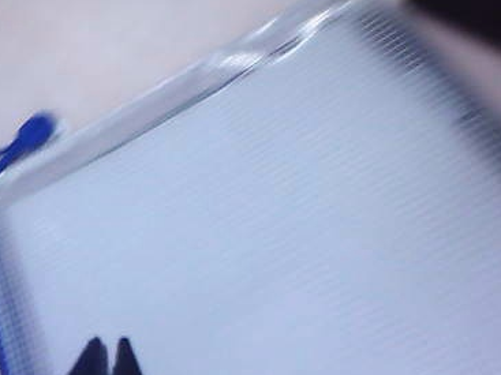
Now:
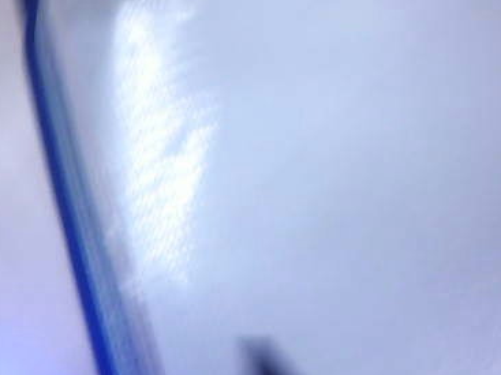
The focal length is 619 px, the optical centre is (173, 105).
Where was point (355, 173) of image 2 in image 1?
[254, 311]
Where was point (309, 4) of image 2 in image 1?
[202, 158]
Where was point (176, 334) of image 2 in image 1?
out of view
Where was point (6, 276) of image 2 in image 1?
out of view
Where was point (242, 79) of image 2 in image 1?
[150, 231]
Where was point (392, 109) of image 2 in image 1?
[279, 248]
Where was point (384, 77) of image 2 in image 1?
[269, 219]
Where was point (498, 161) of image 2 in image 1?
[370, 288]
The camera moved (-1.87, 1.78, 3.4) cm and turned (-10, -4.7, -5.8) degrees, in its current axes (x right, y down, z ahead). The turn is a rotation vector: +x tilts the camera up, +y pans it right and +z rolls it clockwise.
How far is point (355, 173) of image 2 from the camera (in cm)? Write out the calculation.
Same point in image 1: (254, 311)
Lens distortion: small
With the camera's turn undone = (254, 311) rotated by (10, 4.7, 5.8) degrees = (286, 208)
Parallax in x = 286 - 355 = -69 px
Pixels from centre = 286 - 173 = 113 px
Depth = (focal length * move right - pixels from centre * move ahead) / parallax = (619 * (-1.87) - 113 * 3.4) / (-69) = (-1157.53 - 384.2) / (-69) = -1541.73 / (-69) = 22.3 cm
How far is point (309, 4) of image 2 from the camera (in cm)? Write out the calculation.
Same point in image 1: (202, 158)
Lens distortion: small
With the camera's turn undone = (202, 158) rotated by (10, 4.7, 5.8) degrees = (253, 55)
Parallax in x = 253 - 309 = -56 px
Pixels from centre = 253 - 173 = 80 px
Depth = (focal length * move right - pixels from centre * move ahead) / parallax = (619 * (-1.87) - 80 * 3.4) / (-56) = (-1157.53 - 272) / (-56) = -1429.53 / (-56) = 25.5 cm
